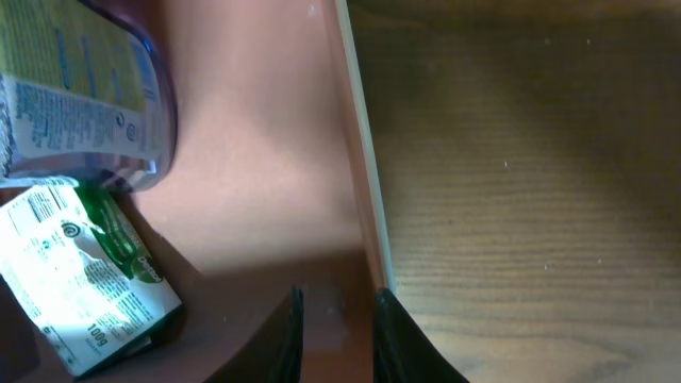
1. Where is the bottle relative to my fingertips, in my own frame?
3.5 inches left, then 1.8 inches up, then 1.9 inches forward
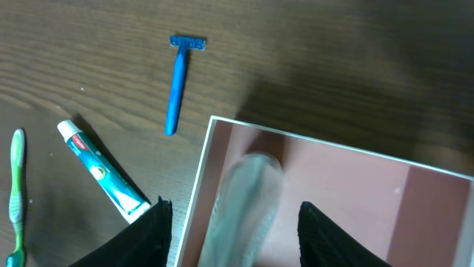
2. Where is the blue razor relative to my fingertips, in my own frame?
2.2 inches left, then 2.0 inches up, then 8.4 inches forward
